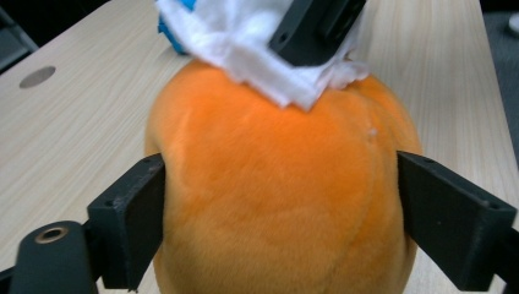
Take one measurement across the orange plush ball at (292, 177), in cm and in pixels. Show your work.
Actual size ≈ 6.7 cm
Edges: (168, 177), (395, 177)
Size in the image = 395 − 168 = 227 px
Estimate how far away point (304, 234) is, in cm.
6.4
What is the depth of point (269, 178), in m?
0.069
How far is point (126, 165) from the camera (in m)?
0.221
